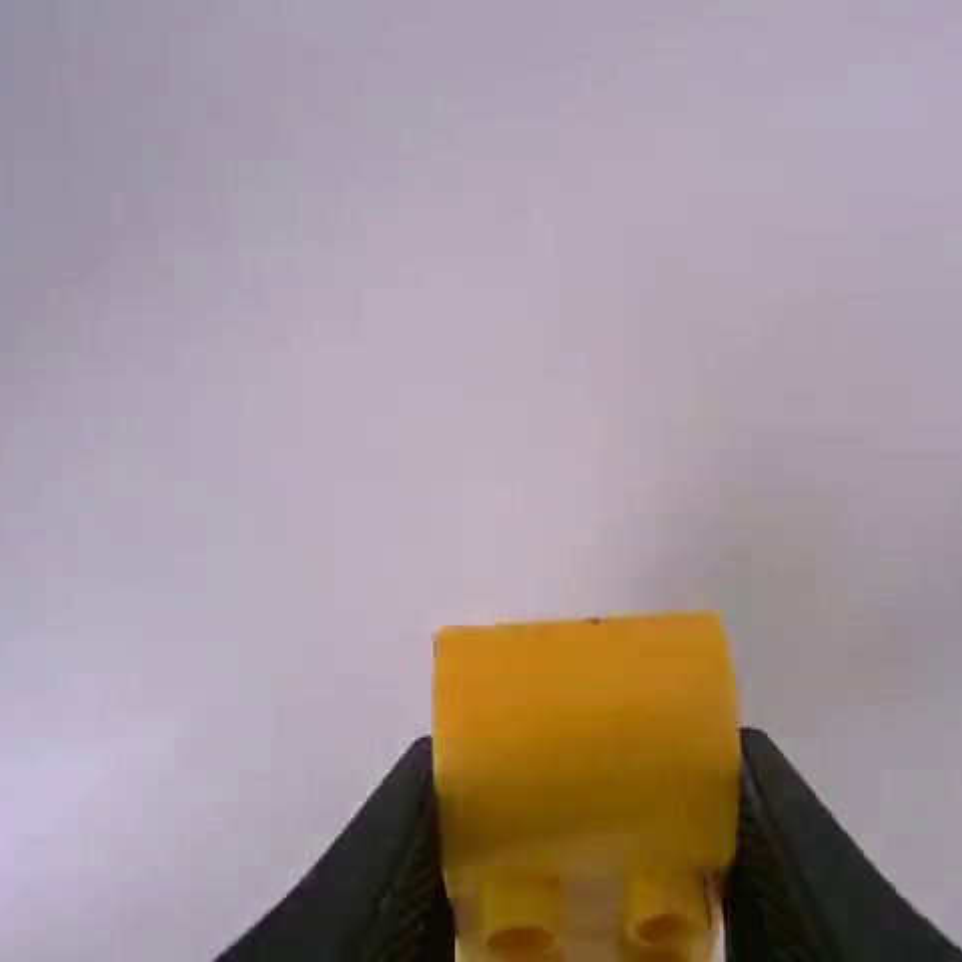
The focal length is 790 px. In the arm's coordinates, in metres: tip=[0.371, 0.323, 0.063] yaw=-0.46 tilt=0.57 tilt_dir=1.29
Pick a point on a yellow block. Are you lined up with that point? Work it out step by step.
Yellow block: at (588, 742)
Spot straight below the gripper: (599, 778)
Error right in the image ≈ 0.002 m
Error up in the image ≈ 0.008 m
Image right, in the arm's axes = (cos(yaw), sin(yaw)) = (cos(-0.46), sin(-0.46)) = (0.896, -0.444)
Image up, in the arm's axes = (-sin(yaw), cos(yaw)) = (0.444, 0.896)
Move = error right × image right + error up × image up = 0.002 × (0.896, -0.444) + 0.008 × (0.444, 0.896) = (0.005, 0.006) m
New position = tip + move = (0.371, 0.323) + (0.005, 0.006) = (0.376, 0.329) m
Distance to move = √(0.005² + 0.006²) = 0.008 m
Lined up (within 0.02 m)? 0.008 < 0.02, so yes
